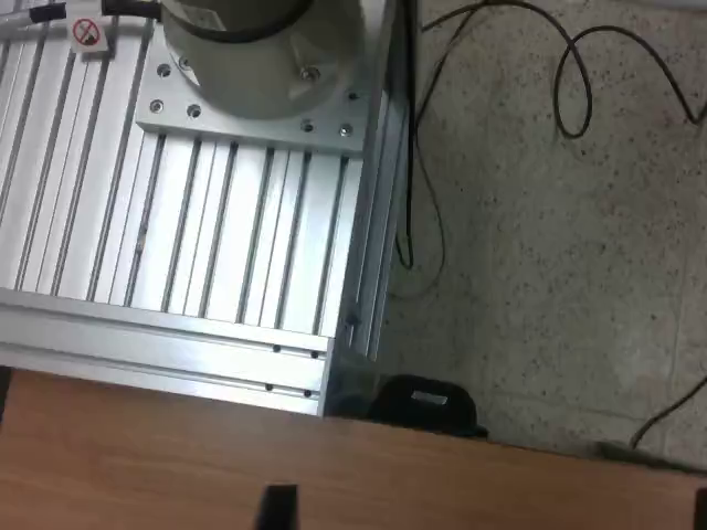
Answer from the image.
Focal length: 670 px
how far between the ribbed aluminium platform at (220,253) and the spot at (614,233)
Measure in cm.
95.3 centimetres
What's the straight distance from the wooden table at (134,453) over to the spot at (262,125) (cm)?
29.1 centimetres
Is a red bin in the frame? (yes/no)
no
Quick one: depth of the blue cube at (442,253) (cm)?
I can't spot any blue cube.
